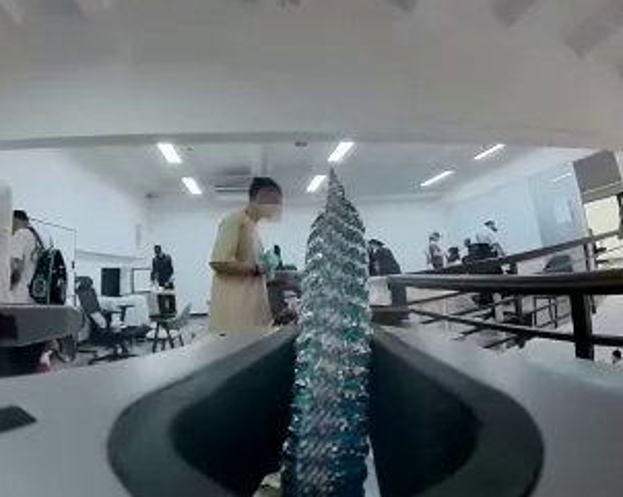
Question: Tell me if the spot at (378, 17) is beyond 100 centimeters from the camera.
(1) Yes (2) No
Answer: (1) Yes

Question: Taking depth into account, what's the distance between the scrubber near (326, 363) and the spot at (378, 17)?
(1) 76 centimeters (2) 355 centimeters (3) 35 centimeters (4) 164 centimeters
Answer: (2) 355 centimeters

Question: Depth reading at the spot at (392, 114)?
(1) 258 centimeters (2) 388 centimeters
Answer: (1) 258 centimeters

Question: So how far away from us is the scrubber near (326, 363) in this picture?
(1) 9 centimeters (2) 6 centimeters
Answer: (1) 9 centimeters

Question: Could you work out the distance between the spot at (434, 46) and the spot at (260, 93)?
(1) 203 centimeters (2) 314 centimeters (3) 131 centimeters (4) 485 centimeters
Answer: (1) 203 centimeters

